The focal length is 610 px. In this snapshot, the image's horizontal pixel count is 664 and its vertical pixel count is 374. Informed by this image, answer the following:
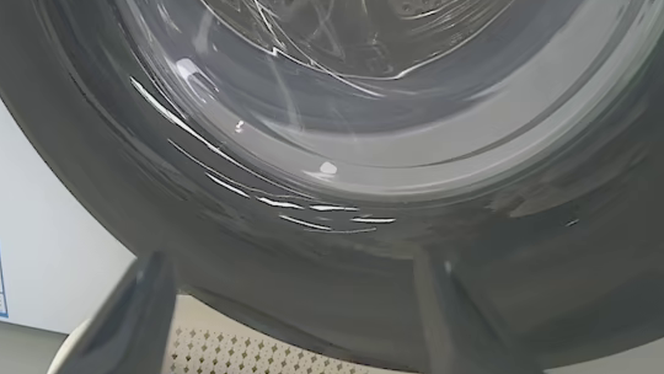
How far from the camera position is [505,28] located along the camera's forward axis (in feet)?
1.30

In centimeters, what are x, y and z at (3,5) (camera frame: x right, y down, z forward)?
(-19.2, -10.6, 34.4)

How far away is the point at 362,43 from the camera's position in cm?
41.8

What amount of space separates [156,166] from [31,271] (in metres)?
0.20

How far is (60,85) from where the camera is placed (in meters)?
0.38

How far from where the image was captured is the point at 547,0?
379 mm

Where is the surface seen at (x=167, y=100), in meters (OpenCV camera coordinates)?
(-0.109, -0.057, 0.399)

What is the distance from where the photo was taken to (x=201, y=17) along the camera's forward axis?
401 millimetres

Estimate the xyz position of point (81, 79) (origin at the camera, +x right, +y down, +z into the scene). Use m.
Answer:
(-0.157, -0.067, 0.375)

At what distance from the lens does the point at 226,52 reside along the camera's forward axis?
414mm

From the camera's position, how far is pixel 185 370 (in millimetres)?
553

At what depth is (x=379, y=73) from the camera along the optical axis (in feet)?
1.40

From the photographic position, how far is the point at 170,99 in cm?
40.0
